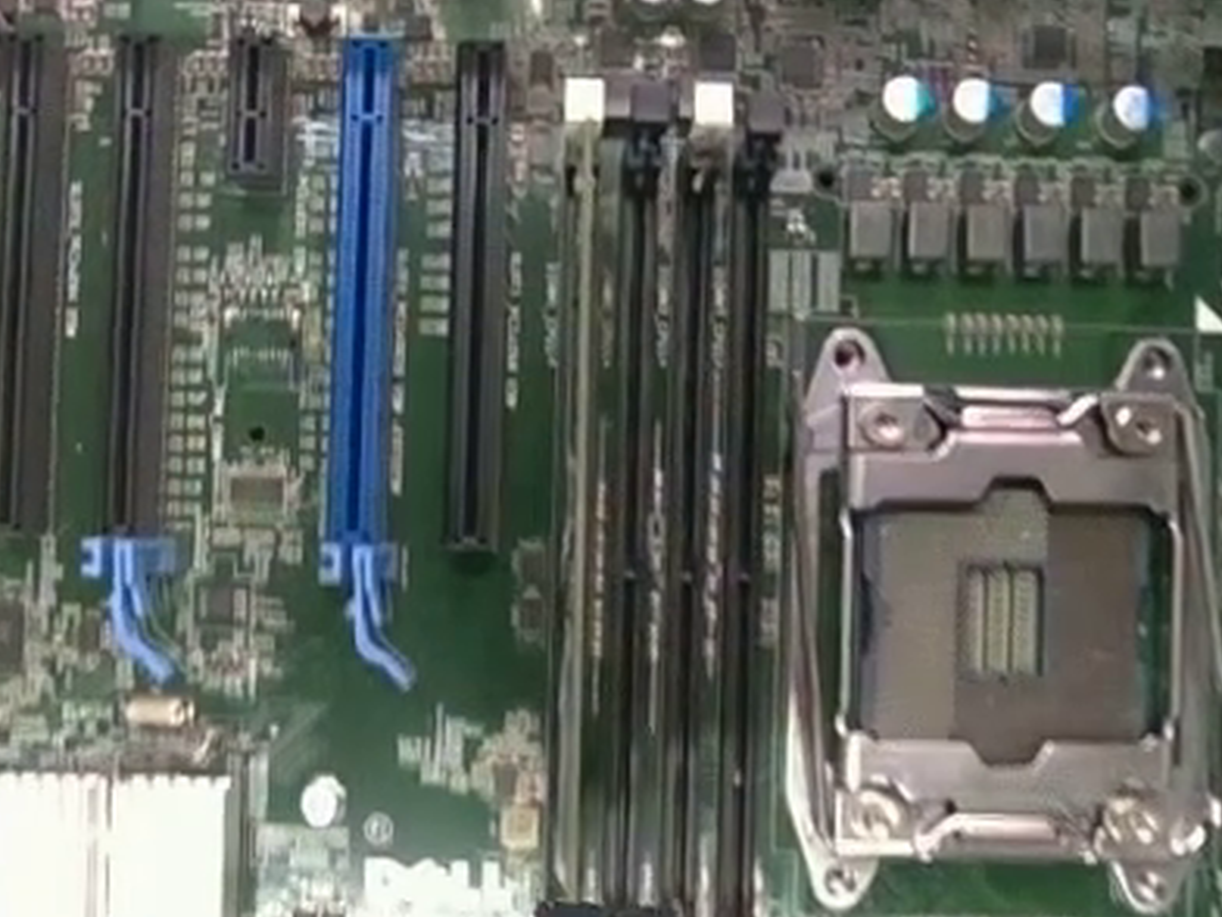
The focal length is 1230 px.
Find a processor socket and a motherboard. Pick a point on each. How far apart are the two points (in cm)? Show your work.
Processor socket: at (1002, 625), depth ~ 21.9 cm
Motherboard: at (737, 369), depth ~ 22.1 cm
Difference in the image plane ~ 6.6 cm
Depth difference = 22.1 - 21.9 = 0.2 cm
Straight-line distance = sqrt(difference in the image plane**2 + depth difference**2) = sqrt(6.6**2 + 0.2**2) = 6.6 cm
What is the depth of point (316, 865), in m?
0.220
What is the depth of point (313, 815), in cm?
22.0
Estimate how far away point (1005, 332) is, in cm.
22.3
